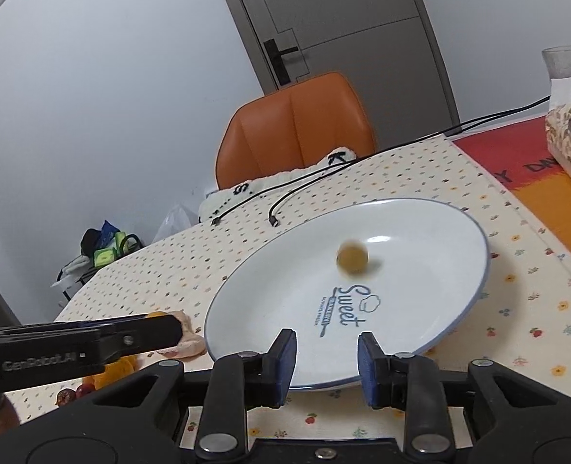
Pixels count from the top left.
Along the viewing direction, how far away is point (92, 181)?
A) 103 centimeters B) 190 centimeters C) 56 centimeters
B

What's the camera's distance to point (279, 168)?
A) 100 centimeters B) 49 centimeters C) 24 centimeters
A

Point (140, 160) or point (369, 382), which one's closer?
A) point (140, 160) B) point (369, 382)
B

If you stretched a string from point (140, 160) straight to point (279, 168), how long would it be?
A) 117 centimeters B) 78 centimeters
A

